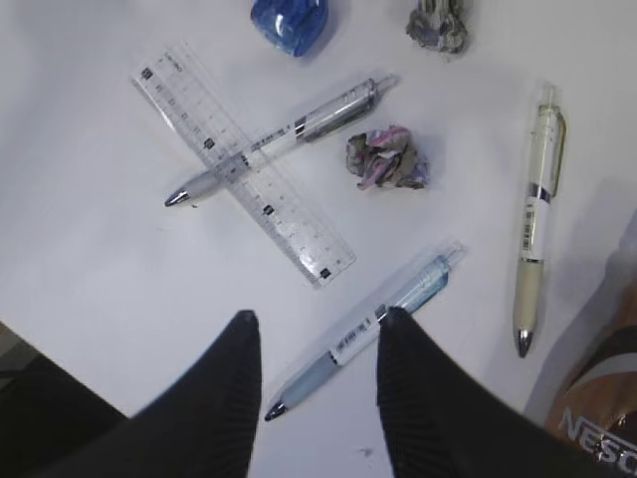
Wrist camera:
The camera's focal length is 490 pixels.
How far should the hand move laterally to line up with the cream pen at 536,220?
Right: 12.2 centimetres
how far is the hand from the coffee bottle at the finger tips
18.4 centimetres
Shift needed to aim at the light-blue pen at 368,330, excluding any forward motion?
Right: 3.2 centimetres; down: 9.8 centimetres
Q: in the tool frame, how should the end effector translate to align with the silver pen at 280,139?
Left: 1.7 centimetres; up: 0.0 centimetres
How far ahead along the tool axis is the ruler from the TCP?
17.0 centimetres
